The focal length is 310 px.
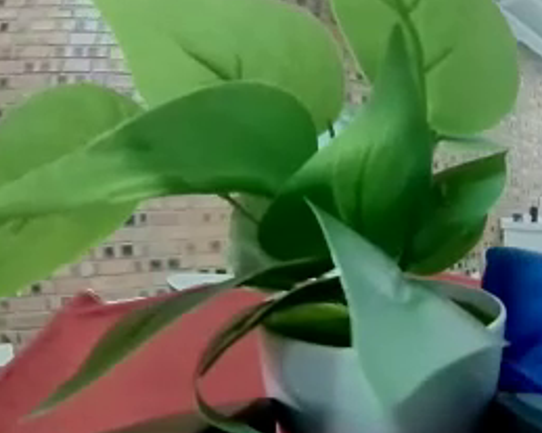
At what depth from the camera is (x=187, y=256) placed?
150.0 cm

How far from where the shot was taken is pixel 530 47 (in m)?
2.397

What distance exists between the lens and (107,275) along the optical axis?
55.54 inches

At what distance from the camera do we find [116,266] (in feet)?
4.658

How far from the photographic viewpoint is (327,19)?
5.618 feet
